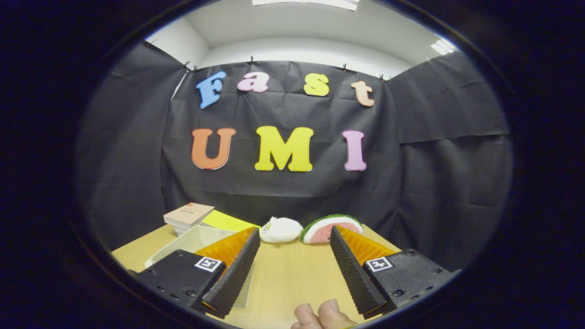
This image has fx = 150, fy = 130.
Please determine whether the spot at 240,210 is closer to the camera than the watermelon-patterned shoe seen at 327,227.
No.
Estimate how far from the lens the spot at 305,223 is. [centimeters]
Approximately 80.9 centimeters.
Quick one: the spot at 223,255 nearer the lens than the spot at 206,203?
Yes.
